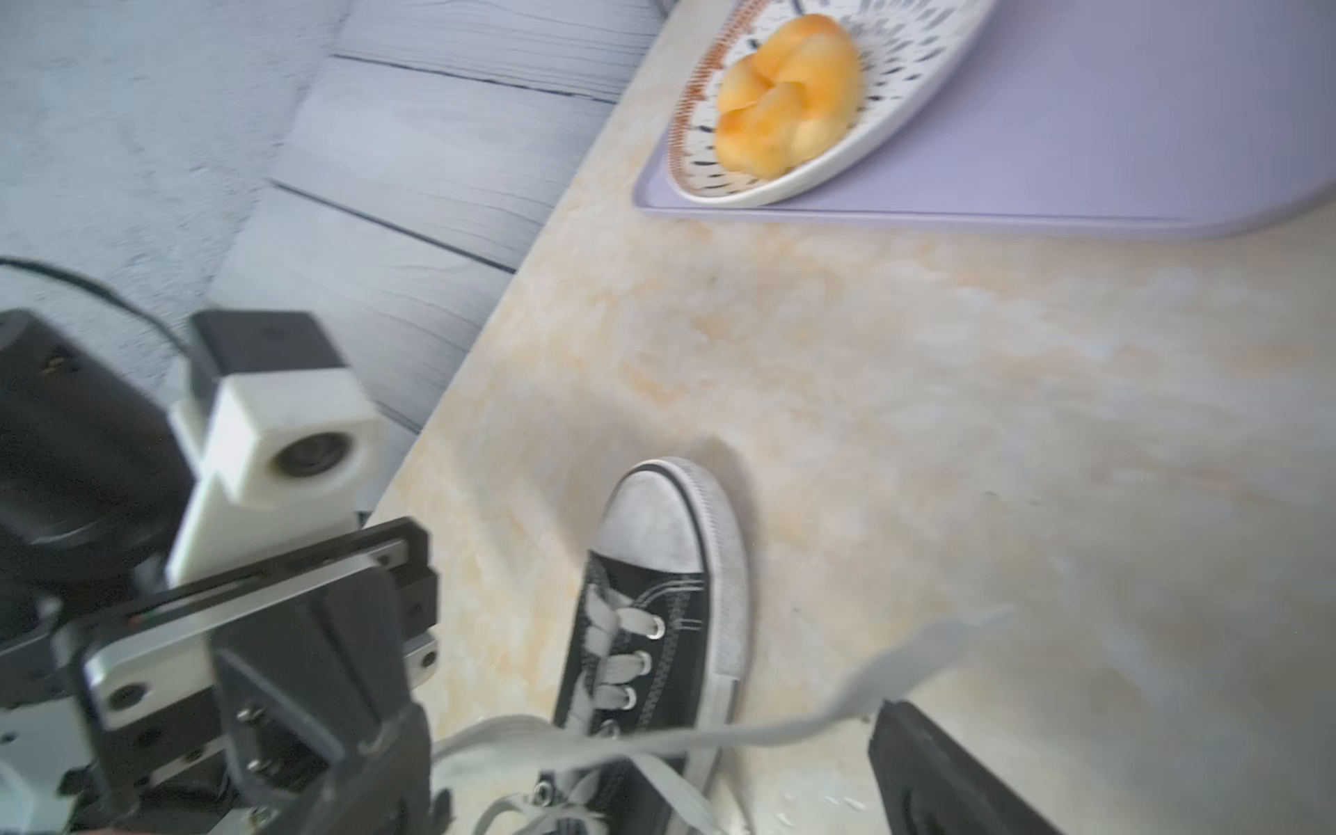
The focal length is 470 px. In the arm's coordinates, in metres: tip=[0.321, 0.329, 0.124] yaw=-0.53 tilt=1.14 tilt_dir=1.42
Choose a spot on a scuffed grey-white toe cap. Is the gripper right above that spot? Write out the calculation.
Scuffed grey-white toe cap: at (647, 531)
Spot straight below the gripper: (852, 726)
Offset right in the picture ≈ -0.069 m
Offset up in the picture ≈ 0.073 m
Picture right, in the arm's axes = (cos(yaw), sin(yaw)) = (cos(-0.53), sin(-0.53)) = (0.863, -0.506)
Picture up, in the arm's axes = (-sin(yaw), cos(yaw)) = (0.506, 0.863)
Move = offset right × picture right + offset up × picture up = -0.069 × (0.863, -0.506) + 0.073 × (0.506, 0.863) = (-0.023, 0.098) m
Target = tip + move = (0.321, 0.329) + (-0.023, 0.098) = (0.298, 0.427) m
Distance to move = √((-0.023)² + 0.098²) = 0.101 m
Lined up (within 0.02 m)? 0.101 ≥ 0.02, so no
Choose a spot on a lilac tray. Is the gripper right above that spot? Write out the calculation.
Lilac tray: at (1120, 117)
Spot straight below the gripper: (852, 726)
Offset right in the picture ≈ 0.142 m
Offset up in the picture ≈ 0.185 m
Picture right, in the arm's axes = (cos(yaw), sin(yaw)) = (cos(-0.53), sin(-0.53)) = (0.863, -0.506)
Picture up, in the arm's axes = (-sin(yaw), cos(yaw)) = (0.506, 0.863)
Move = offset right × picture right + offset up × picture up = 0.142 × (0.863, -0.506) + 0.185 × (0.506, 0.863) = (0.216, 0.088) m
Target = tip + move = (0.321, 0.329) + (0.216, 0.088) = (0.537, 0.417) m
Distance to move = √(0.216² + 0.088²) = 0.233 m
Lined up (within 0.02 m)? 0.233 ≥ 0.02, so no
